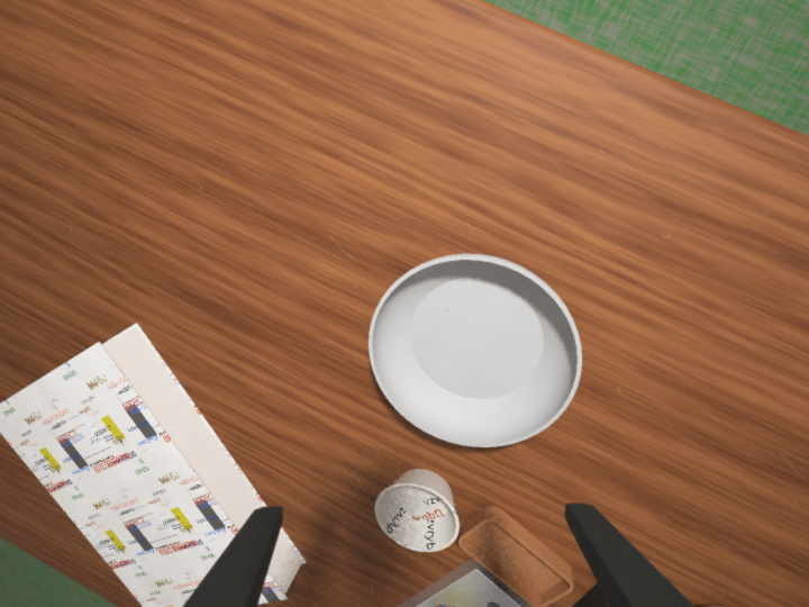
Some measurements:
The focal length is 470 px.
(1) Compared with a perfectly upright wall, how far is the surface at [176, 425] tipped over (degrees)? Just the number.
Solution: 0
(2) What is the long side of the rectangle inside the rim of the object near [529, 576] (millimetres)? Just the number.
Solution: 63
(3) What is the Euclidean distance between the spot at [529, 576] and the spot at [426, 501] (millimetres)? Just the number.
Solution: 79
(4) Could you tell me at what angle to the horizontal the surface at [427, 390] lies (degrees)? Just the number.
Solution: 34
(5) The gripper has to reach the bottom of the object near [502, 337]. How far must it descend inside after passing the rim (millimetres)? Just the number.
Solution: 19
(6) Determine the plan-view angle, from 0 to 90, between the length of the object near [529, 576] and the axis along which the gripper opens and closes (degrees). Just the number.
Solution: 36
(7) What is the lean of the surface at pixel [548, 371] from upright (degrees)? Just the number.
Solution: 56
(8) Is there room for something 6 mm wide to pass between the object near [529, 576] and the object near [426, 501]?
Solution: Yes.
